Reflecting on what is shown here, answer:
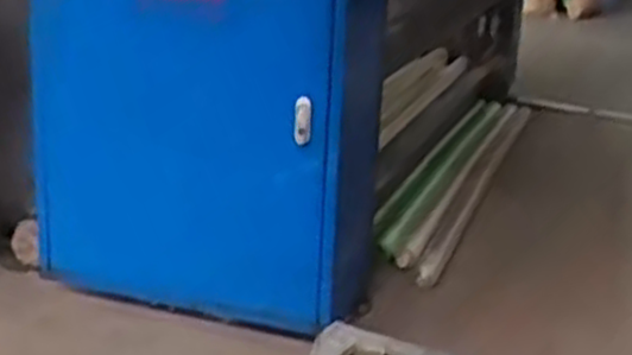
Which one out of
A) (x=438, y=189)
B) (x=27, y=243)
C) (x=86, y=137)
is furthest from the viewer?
(x=438, y=189)

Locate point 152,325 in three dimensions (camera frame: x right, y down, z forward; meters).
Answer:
(-0.337, 0.306, 1.925)

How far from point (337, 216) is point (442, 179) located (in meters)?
0.911

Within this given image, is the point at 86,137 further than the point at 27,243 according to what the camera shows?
No

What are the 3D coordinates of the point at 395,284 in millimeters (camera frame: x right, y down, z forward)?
(178, 240, 2081)

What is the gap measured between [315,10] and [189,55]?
286 millimetres

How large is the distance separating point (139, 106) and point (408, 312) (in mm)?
749

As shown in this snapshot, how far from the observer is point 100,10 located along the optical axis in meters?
1.731

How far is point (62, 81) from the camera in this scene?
1815 mm

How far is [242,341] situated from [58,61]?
66.1 cm

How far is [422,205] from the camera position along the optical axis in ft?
7.747

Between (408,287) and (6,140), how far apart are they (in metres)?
1.060

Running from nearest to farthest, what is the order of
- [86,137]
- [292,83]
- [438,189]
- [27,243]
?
[292,83] → [86,137] → [27,243] → [438,189]

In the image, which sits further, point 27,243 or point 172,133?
point 27,243

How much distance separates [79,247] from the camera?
192.4 cm

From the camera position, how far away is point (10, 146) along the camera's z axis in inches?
90.52

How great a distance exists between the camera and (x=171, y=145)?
1794mm

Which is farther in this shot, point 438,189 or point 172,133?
point 438,189

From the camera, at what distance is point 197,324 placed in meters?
1.883

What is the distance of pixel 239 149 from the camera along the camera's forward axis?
1.745 meters

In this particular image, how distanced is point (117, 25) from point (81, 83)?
0.146 metres

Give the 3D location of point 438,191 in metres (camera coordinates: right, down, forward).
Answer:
(0.328, 0.038, 2.454)

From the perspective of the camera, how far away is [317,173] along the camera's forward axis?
1691 mm
